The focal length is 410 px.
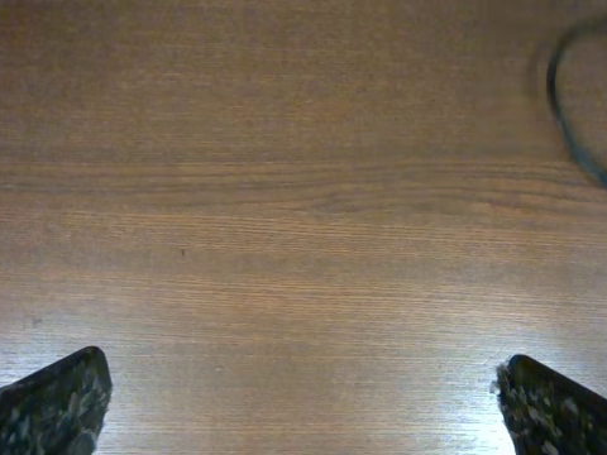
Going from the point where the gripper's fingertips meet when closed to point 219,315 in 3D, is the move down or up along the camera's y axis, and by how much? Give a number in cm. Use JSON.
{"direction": "down", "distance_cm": 3.2}

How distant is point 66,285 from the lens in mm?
310

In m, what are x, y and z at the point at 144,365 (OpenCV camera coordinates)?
(-0.119, 0.104, 0.311)

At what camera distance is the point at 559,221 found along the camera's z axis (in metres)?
0.301

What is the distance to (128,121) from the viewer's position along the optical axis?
11.96 inches

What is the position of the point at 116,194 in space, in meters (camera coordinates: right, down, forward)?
(-0.137, -0.025, 0.306)

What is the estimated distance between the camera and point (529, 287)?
30.3 cm

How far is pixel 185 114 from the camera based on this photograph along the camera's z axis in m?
0.303

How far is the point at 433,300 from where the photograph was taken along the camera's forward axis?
1.002ft

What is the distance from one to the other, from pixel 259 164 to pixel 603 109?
25.9cm

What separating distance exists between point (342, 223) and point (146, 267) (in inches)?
5.87

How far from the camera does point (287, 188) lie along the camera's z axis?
11.96 inches

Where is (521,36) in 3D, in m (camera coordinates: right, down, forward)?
(0.161, -0.142, 0.297)

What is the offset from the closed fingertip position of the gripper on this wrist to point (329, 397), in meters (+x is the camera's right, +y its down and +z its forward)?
(0.018, 0.095, 0.215)

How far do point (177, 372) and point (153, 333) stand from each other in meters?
0.035

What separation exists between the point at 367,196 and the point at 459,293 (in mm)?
101

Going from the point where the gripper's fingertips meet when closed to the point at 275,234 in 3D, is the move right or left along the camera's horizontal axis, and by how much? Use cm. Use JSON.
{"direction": "left", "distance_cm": 2.2}

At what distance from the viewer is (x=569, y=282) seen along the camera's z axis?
0.303m

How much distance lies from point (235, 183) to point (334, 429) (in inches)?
7.86

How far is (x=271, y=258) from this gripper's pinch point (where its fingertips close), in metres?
0.213

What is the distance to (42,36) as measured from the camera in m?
0.303

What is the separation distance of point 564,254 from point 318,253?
0.609 ft
